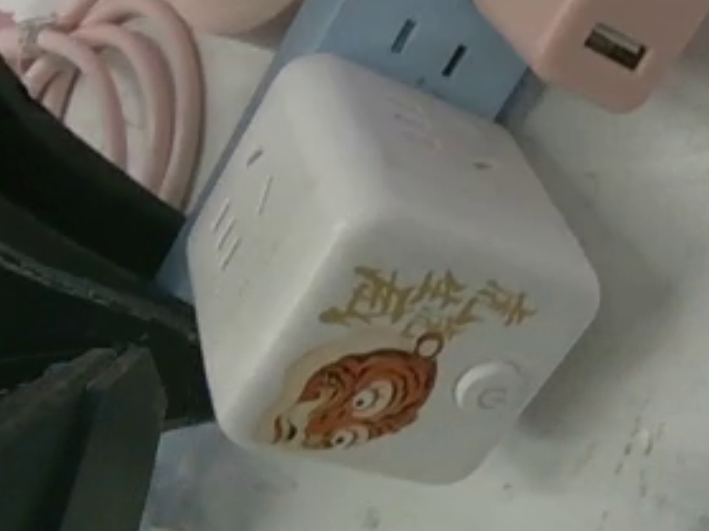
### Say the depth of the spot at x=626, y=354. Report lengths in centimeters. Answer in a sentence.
The spot at x=626, y=354 is at a depth of 21.9 centimeters.

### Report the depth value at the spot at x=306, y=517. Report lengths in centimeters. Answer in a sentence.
Measured from the camera, the spot at x=306, y=517 is 28.8 centimeters away.

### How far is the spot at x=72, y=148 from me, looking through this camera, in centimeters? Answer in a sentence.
The distance between the lens and the spot at x=72, y=148 is 26.4 centimeters.

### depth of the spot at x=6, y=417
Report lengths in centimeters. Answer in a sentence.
As far as I can tell, the spot at x=6, y=417 is 11.6 centimeters from the camera.

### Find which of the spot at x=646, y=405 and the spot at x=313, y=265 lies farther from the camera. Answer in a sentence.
Out of the spot at x=646, y=405 and the spot at x=313, y=265, the one further from the camera is the spot at x=646, y=405.

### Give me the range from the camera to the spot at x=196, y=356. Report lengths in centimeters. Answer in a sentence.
The camera is separated from the spot at x=196, y=356 by 24.6 centimeters.

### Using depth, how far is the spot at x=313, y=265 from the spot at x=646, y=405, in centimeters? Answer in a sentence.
Going straight from the spot at x=313, y=265 to the spot at x=646, y=405 covers 7.8 centimeters.

